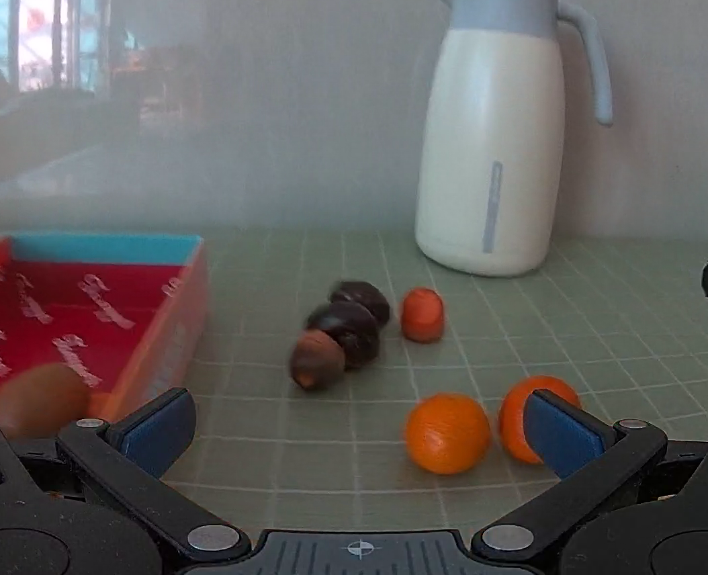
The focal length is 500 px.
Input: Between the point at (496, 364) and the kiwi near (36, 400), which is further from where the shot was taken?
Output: The point at (496, 364).
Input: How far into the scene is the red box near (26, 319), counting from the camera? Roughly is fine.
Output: ~12 inches.
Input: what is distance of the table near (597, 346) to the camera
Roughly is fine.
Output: ~13 inches.
